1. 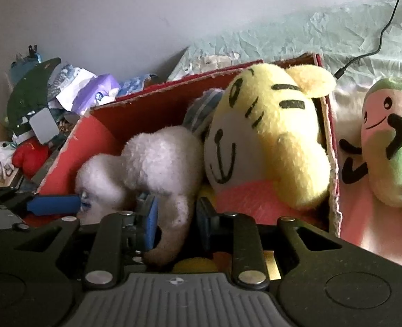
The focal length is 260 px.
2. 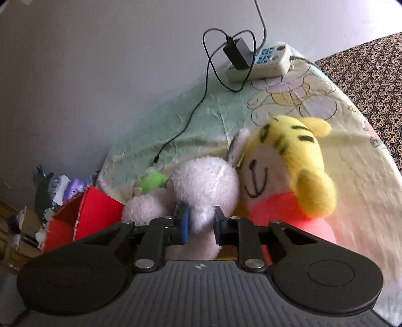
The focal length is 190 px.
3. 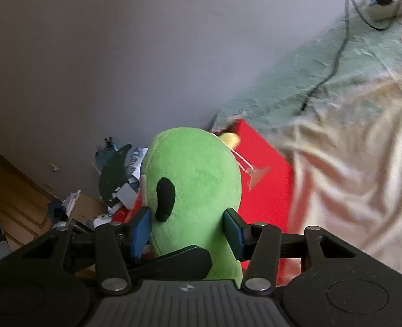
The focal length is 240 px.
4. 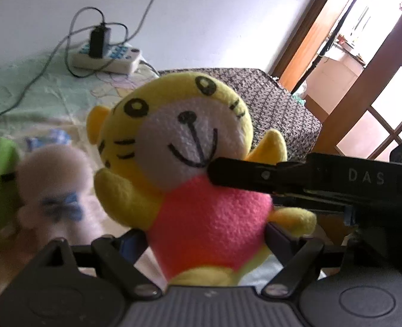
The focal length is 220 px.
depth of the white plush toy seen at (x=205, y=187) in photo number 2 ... 151 mm
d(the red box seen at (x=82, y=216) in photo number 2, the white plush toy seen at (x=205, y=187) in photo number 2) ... 225 mm
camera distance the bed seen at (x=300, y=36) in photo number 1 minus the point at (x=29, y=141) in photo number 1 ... -167 mm
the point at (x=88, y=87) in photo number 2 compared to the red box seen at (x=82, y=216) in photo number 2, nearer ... the red box seen at (x=82, y=216) in photo number 2
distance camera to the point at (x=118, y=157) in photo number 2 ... 615 mm
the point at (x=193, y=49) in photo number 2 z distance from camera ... 467 mm
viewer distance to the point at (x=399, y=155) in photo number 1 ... 171 mm
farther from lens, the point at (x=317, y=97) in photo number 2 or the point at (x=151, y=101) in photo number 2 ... the point at (x=151, y=101) in photo number 2
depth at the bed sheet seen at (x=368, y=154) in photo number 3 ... 272 mm
